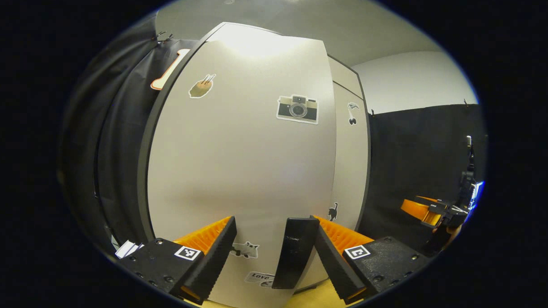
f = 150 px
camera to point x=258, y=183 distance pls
approx. 13.7 cm

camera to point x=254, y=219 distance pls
approx. 13.0 cm

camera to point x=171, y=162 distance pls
approx. 12.0 cm

